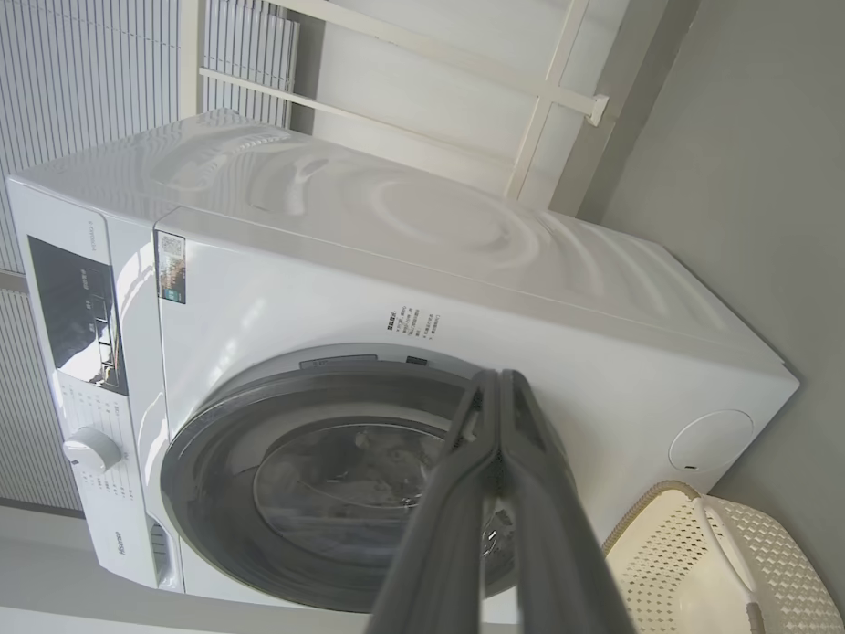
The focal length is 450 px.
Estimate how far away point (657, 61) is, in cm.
102.0
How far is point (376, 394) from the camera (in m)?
0.425
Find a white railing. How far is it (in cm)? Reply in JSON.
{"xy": [537, 85], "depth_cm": 119.6}
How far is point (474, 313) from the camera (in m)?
0.436
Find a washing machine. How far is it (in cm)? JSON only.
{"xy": [286, 286], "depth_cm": 40.3}
